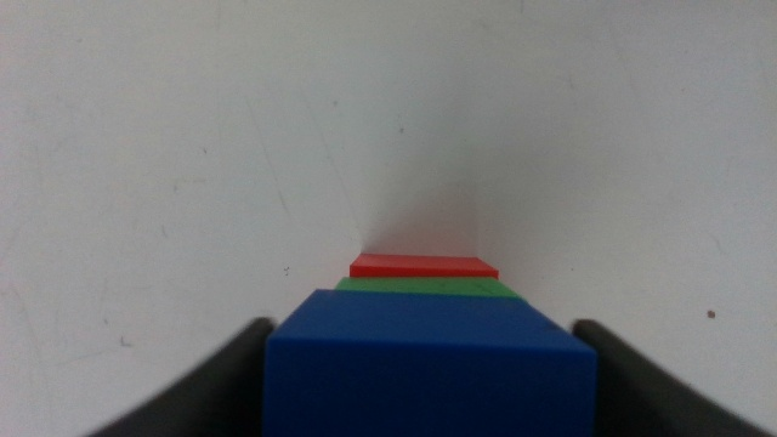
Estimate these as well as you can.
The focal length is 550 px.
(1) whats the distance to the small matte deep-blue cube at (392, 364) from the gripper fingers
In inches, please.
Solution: The small matte deep-blue cube at (392, 364) lies roughly 1.0 inches from the fingertips.
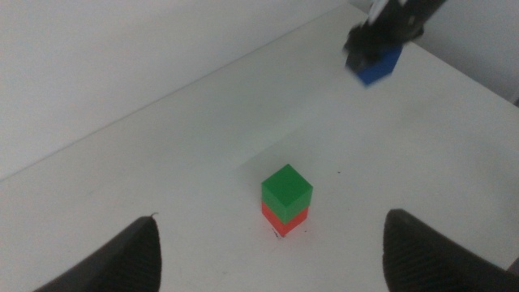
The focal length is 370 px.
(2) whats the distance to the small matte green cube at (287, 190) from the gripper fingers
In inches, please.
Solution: The small matte green cube at (287, 190) lies roughly 14.5 inches from the fingertips.
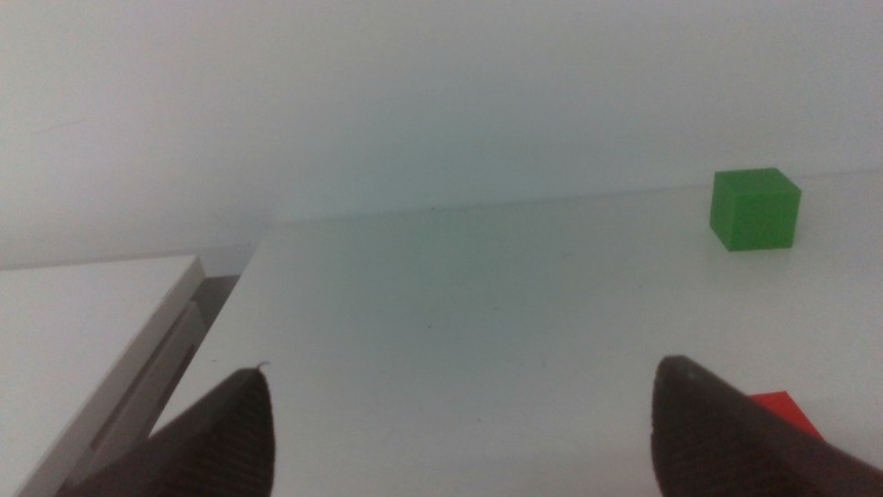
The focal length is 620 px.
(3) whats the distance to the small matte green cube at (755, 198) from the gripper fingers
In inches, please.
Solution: The small matte green cube at (755, 198) lies roughly 17.6 inches from the fingertips.
